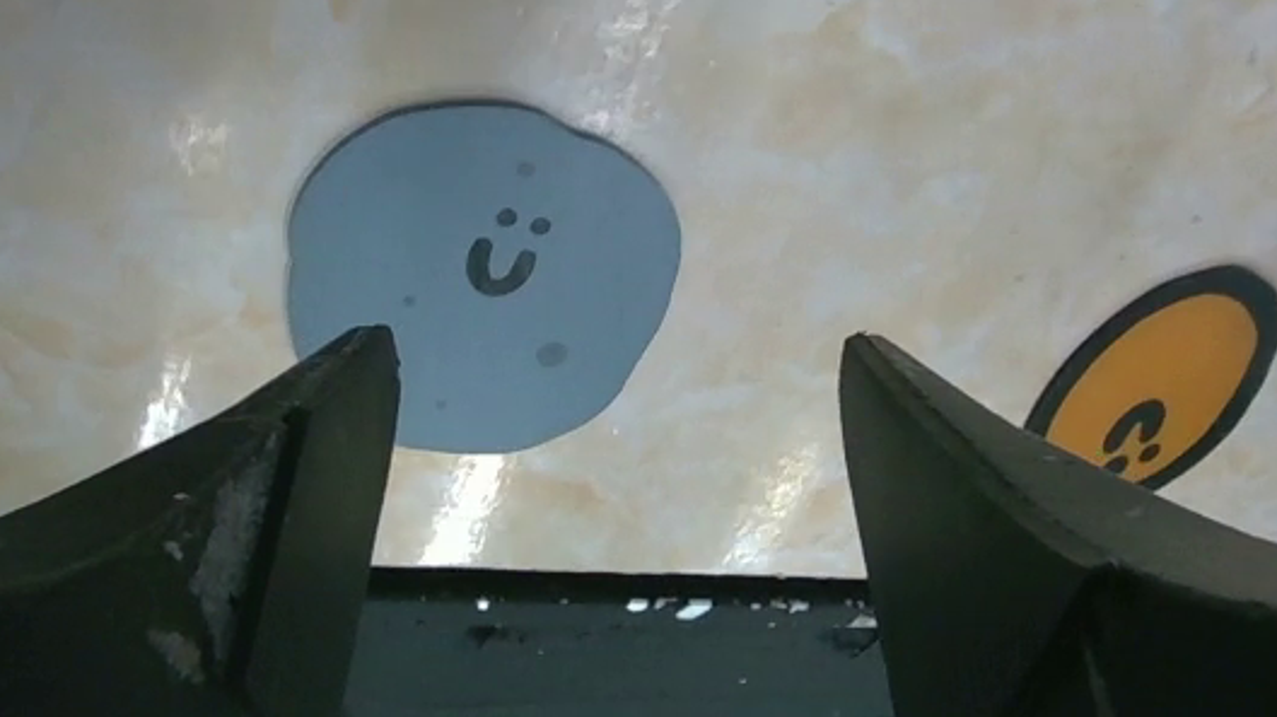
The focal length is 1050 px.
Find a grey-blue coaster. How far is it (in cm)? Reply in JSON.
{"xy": [484, 225], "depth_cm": 21.1}
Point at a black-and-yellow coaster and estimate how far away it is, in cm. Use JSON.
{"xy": [1152, 392], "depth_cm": 30.4}
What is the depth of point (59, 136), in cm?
17.9
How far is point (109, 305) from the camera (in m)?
0.198
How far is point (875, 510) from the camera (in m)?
0.126
